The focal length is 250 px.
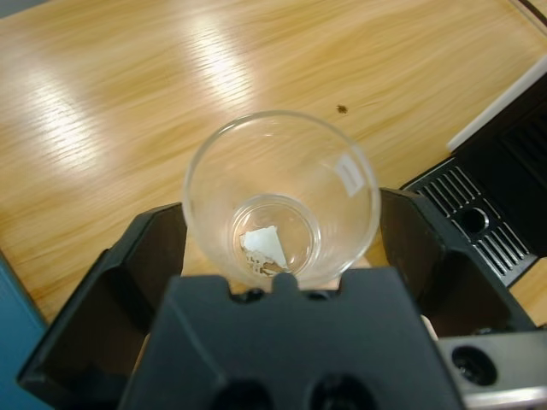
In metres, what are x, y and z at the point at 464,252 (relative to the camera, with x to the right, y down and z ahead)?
(0.051, 0.009, 0.070)

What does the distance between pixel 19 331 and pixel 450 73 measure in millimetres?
383

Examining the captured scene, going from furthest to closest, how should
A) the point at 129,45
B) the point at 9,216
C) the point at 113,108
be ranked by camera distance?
the point at 129,45 > the point at 113,108 > the point at 9,216

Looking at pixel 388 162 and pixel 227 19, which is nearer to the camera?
pixel 388 162

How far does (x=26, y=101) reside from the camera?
7.38 inches

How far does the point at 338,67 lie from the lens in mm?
227

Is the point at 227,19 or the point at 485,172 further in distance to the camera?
the point at 227,19

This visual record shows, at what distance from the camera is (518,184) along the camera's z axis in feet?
0.481

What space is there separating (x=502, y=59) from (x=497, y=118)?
7.52 inches

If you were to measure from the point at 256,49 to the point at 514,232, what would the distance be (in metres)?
0.242

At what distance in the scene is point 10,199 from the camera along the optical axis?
6.39 inches

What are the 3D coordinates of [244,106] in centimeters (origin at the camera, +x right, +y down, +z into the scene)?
(-2.8, -9.3, 20.4)

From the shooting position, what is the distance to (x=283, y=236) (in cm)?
17.2

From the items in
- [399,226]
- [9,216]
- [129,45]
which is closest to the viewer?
[399,226]

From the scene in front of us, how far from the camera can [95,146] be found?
0.180 m

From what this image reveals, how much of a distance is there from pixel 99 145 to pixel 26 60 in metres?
0.116

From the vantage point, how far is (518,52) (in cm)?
26.1

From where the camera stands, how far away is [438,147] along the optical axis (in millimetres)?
208

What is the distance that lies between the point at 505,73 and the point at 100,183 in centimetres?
37.7

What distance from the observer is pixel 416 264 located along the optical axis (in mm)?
88

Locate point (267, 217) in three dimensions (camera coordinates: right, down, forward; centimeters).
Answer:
(-0.8, -0.3, 17.5)

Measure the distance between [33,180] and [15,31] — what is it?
16.6cm
